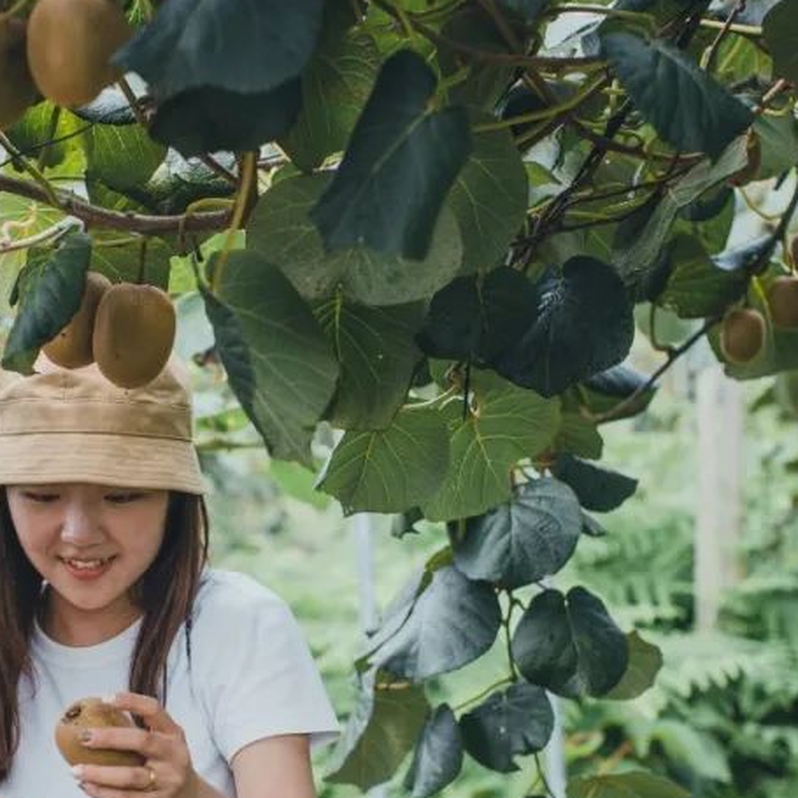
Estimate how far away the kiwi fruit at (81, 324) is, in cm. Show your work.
Edge pixels: (111, 281), (60, 367)
Actual size ≈ 7.1 cm
Size in pixels = sqrt((111 - 60)^2 + (367 - 281)^2) = 100 px
Focal length ≈ 1830 px
Depth = focal length * actual size / size in pixels = 1830 * 7.1 / 100 = 129.9 cm
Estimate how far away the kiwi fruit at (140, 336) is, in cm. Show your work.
Edge pixels: (135, 283), (135, 389)
Actual size ≈ 7.0 cm
Size in pixels = 389 - 283 = 106 px
Depth = focal length * actual size / size in pixels = 1830 * 7.0 / 106 = 120.8 cm
